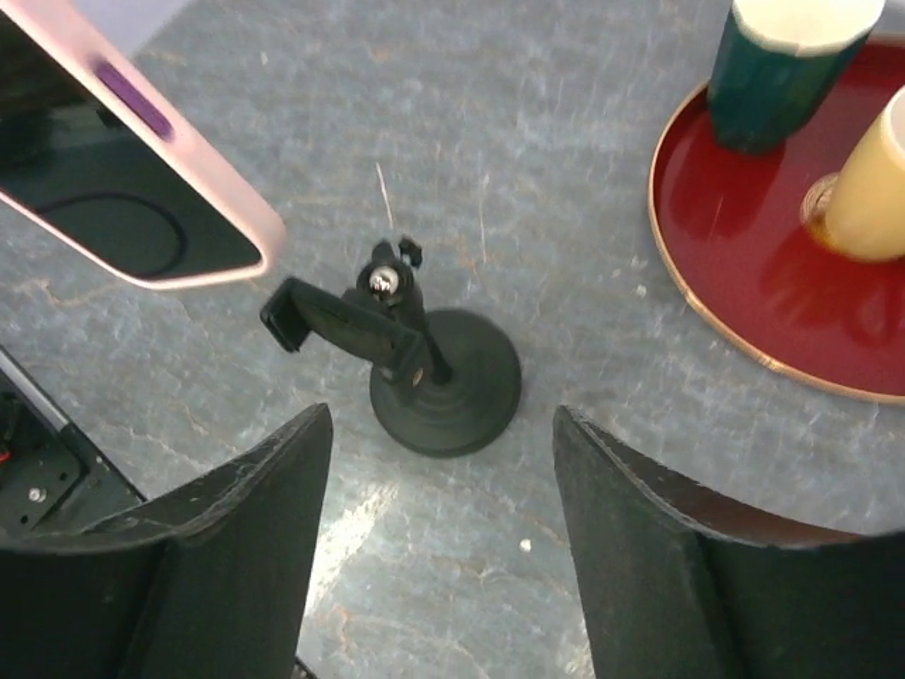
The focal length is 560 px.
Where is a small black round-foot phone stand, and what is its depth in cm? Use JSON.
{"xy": [450, 418], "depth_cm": 39.1}
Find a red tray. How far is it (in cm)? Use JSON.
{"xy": [818, 314], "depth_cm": 38.6}
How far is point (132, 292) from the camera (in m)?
0.492
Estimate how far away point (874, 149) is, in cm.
32.7
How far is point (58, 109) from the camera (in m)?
0.116
